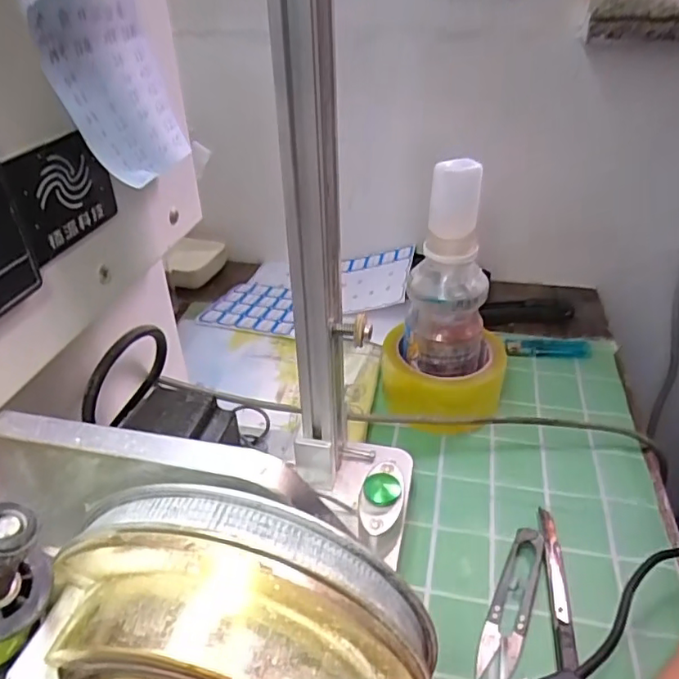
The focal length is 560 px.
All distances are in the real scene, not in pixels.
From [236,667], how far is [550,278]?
59.4cm

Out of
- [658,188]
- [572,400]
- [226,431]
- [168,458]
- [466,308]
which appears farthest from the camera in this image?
[658,188]

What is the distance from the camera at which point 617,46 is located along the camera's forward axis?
445 mm

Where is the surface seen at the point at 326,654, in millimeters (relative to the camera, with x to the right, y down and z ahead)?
(-3, 80, 144)

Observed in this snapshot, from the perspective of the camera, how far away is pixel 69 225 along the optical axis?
0.231 metres

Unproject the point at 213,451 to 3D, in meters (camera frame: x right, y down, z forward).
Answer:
(-0.037, 0.032, 0.164)

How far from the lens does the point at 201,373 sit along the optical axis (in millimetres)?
514

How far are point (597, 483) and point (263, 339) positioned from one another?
31.5 centimetres

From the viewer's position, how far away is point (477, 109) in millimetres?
578

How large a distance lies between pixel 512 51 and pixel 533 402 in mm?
314

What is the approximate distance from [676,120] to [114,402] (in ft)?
1.710

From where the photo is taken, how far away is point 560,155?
20.45 inches

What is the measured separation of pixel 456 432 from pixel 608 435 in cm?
11.5

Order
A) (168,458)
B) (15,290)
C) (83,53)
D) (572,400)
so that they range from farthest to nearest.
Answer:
(572,400) > (83,53) > (15,290) > (168,458)

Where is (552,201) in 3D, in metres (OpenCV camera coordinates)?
(0.213, -0.138, 0.563)

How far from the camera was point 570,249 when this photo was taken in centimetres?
61.6

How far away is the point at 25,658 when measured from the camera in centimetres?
14.7

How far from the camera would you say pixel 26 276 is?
8.11 inches

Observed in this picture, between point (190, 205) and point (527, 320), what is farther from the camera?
point (527, 320)

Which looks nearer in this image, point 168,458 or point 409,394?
point 168,458

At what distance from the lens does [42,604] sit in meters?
0.149

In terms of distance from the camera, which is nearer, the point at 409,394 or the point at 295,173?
the point at 295,173

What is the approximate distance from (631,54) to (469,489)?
0.365 m
